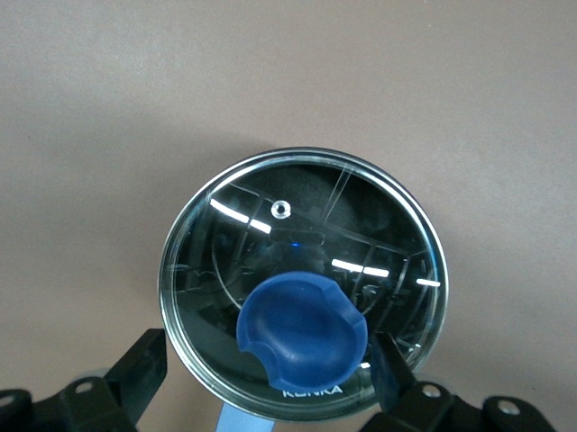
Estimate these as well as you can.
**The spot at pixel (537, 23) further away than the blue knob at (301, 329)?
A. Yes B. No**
A.

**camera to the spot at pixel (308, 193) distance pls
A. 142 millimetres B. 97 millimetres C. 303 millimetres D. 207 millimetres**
D.

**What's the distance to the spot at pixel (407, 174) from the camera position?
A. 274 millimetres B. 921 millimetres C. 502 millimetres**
A.

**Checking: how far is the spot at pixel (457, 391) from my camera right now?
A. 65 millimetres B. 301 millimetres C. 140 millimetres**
B.

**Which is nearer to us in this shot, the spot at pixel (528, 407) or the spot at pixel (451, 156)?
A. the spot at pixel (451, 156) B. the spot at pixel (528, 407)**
B.

